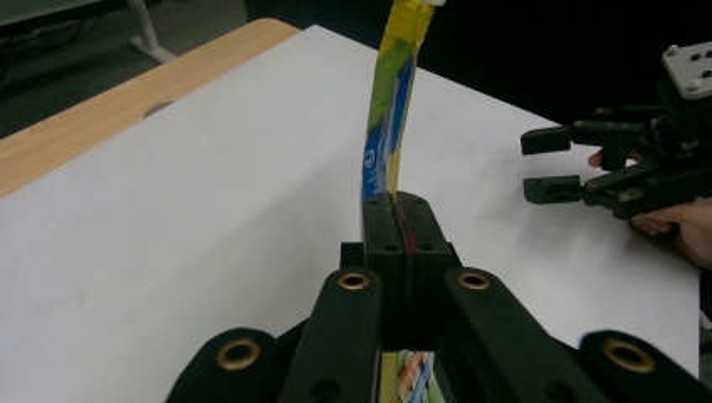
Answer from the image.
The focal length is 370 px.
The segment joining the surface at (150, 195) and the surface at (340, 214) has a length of 157 mm.
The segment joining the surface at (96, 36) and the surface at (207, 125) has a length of 1702 mm.
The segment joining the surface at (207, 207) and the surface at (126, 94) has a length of 211 mm.
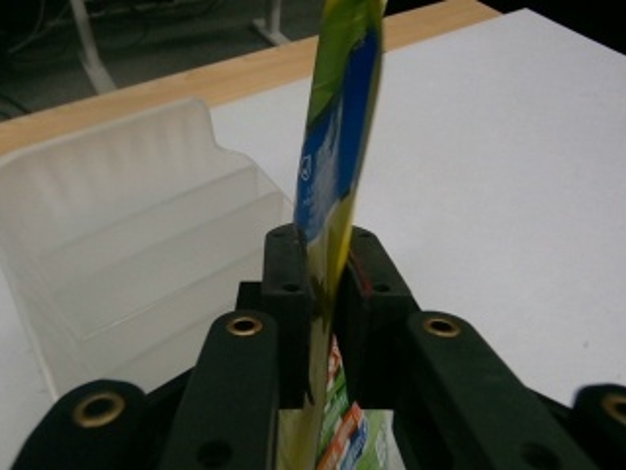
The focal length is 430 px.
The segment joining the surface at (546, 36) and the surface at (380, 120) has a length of 301 mm.
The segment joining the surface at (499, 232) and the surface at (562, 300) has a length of 62 mm.
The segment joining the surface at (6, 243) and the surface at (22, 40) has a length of 1807 mm.
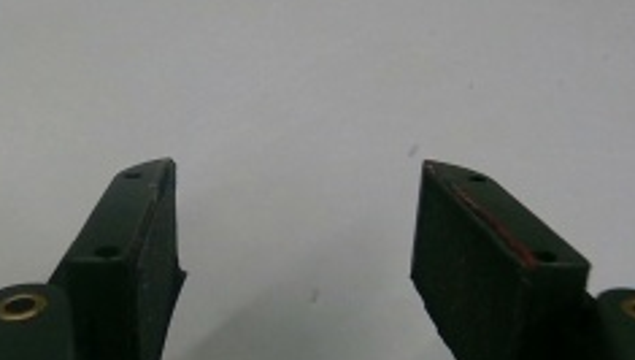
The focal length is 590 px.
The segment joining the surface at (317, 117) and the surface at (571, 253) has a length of 99 mm.
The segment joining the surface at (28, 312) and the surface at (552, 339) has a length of 62 mm.
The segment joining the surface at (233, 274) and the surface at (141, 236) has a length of 57 mm.
